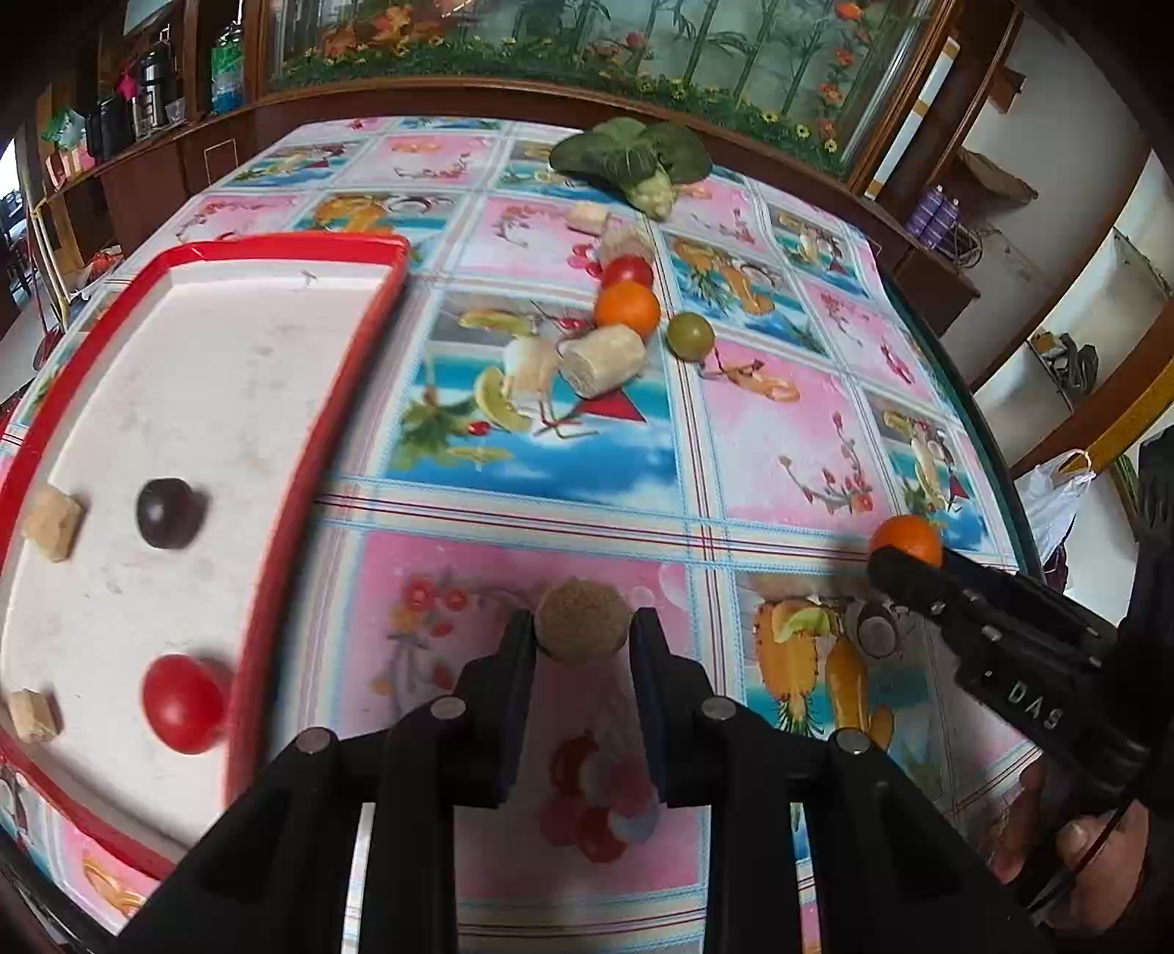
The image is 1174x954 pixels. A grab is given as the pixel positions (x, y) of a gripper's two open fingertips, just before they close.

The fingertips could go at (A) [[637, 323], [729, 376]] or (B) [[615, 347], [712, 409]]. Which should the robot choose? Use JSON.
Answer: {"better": "A", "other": "misses"}

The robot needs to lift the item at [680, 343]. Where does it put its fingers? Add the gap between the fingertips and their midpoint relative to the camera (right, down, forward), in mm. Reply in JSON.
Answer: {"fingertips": [[654, 320], [715, 379]], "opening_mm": 49, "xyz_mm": [56, -85, 229]}

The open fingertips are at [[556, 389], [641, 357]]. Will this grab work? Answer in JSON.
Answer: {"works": true}

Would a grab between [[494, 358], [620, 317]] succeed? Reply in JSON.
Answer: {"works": false, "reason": "misses"}

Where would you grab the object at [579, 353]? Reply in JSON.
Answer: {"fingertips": [[534, 392], [661, 361]]}

